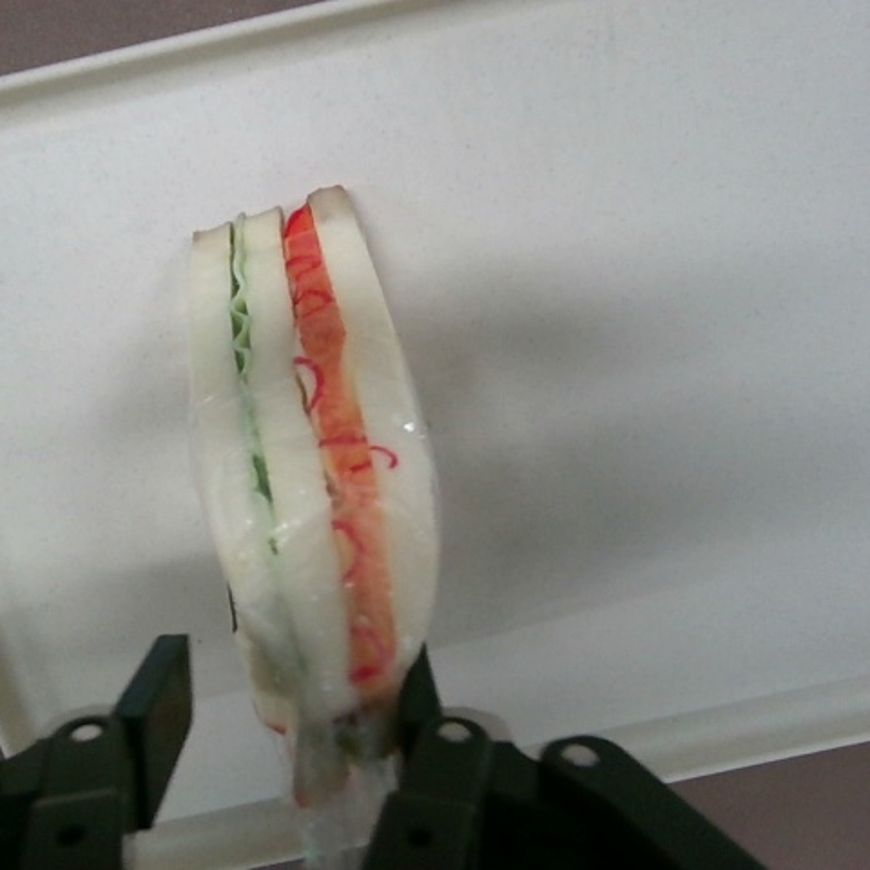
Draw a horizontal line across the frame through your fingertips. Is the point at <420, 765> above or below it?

Below

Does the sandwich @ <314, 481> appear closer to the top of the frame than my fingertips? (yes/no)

Yes

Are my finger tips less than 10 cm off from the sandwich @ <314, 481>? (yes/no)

Yes

